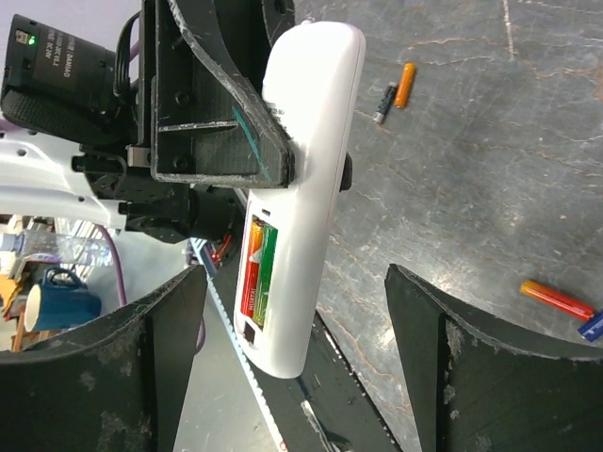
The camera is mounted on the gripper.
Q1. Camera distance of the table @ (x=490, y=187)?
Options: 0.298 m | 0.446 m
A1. 0.298 m

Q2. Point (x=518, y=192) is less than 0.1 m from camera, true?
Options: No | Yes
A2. No

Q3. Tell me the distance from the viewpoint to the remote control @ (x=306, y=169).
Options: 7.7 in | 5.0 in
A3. 5.0 in

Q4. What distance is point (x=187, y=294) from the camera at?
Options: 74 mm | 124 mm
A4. 124 mm

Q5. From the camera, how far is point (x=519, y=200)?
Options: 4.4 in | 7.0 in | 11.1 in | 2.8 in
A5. 11.1 in

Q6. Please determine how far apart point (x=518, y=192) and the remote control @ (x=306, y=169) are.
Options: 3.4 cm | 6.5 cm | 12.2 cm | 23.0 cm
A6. 23.0 cm

